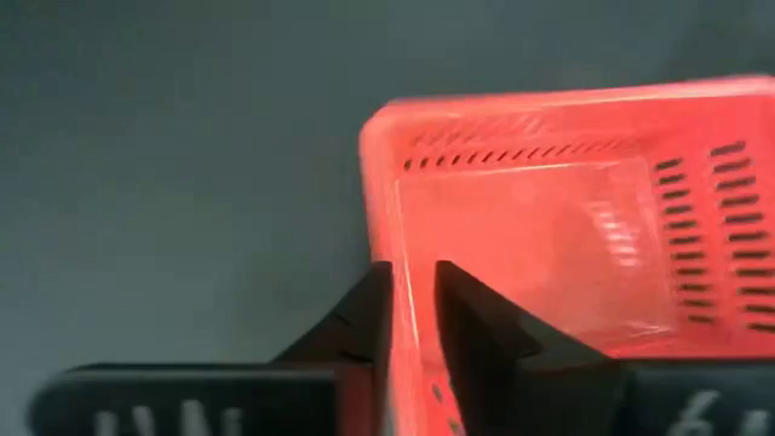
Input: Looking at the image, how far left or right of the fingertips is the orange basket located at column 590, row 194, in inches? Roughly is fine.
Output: Maybe 3 in right.
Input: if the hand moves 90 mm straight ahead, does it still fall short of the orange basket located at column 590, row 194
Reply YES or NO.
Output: NO.
